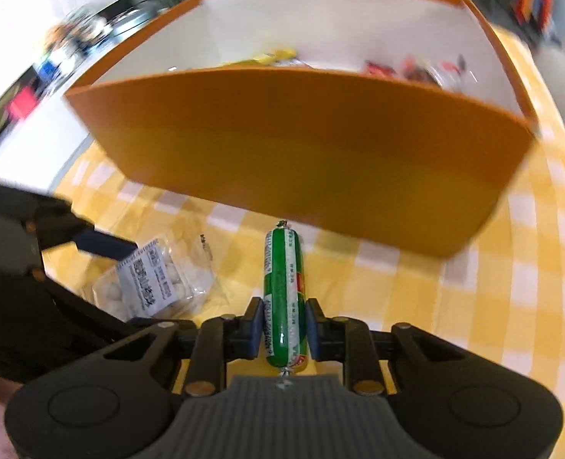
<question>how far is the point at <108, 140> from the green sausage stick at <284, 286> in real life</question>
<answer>181 mm.</answer>
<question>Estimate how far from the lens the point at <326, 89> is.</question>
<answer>96 mm.</answer>
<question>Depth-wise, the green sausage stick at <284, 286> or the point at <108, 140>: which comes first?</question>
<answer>The green sausage stick at <284, 286>.</answer>
